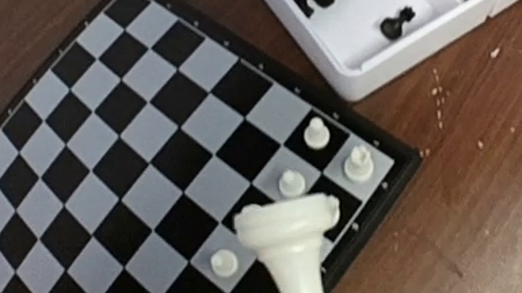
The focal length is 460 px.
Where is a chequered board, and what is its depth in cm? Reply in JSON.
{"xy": [86, 219], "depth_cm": 27.4}
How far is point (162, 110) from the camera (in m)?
0.30
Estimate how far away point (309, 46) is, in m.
0.31
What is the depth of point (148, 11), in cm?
33.6
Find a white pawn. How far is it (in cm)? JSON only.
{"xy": [359, 162], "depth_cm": 27.8}
